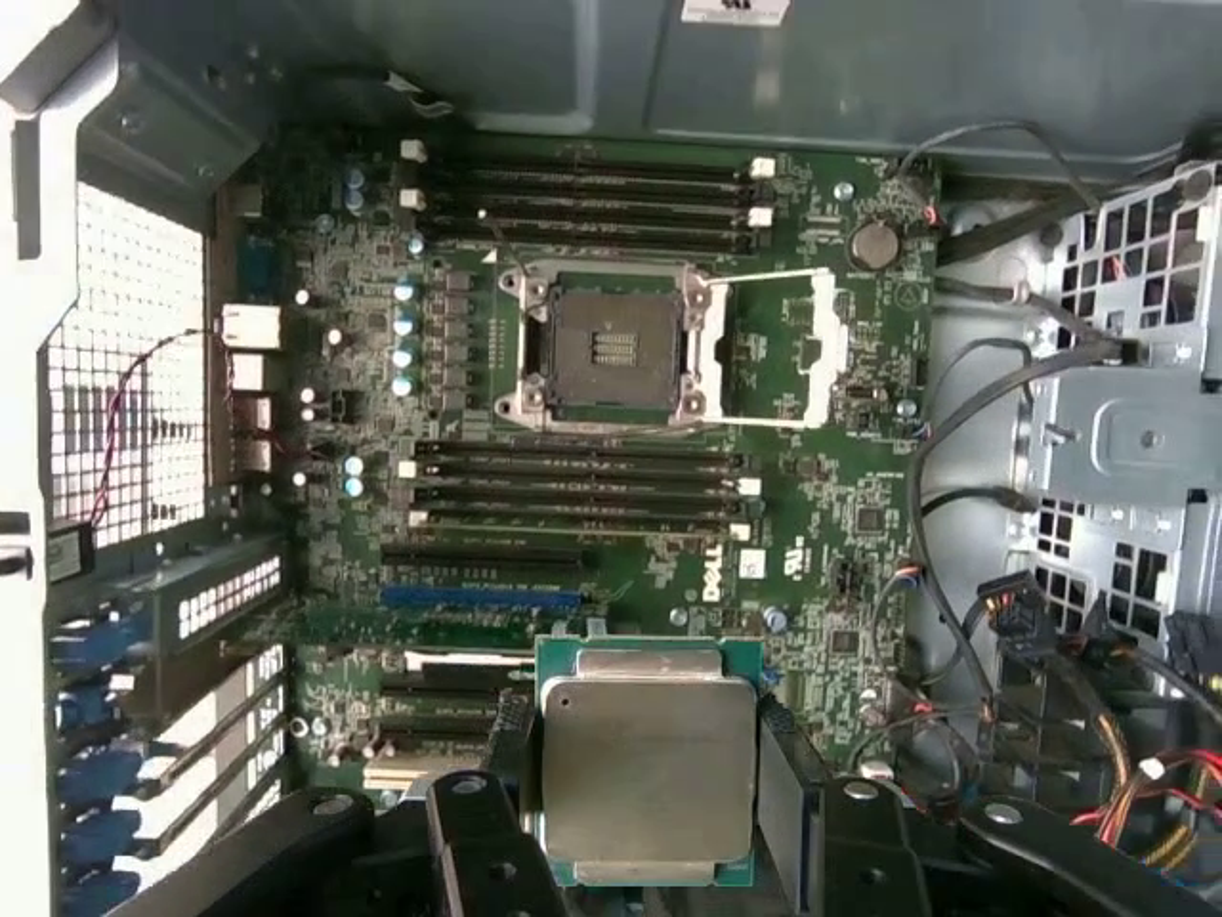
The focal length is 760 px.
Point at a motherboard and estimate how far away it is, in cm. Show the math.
Location: (604, 386)
Opposite edges: (277, 459), (905, 459)
Size in pixels = 905 - 277 = 628 px
True size: about 28.4 cm
Distance from the camera = focal length * true size / size in pixels = 760 * 28.4 / 628 = 34.4 cm
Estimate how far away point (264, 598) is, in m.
0.315
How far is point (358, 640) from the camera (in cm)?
27.8
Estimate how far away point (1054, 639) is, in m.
0.266
